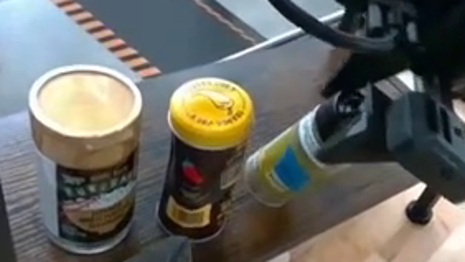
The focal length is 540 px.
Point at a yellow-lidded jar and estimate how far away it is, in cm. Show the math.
Position in the image: (205, 157)
Opposite edges: (169, 155), (241, 163)
Span in pixels = sqrt((241 - 169)^2 + (163 - 155)^2) = 72 px
Real span: about 4.5 cm
Distance = focal length * real span / span in pixels = 540 * 4.5 / 72 = 33.8 cm
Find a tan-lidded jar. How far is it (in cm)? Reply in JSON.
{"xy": [86, 157], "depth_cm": 29.0}
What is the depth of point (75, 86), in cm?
30.5
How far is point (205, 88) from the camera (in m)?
0.32
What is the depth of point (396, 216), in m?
0.59
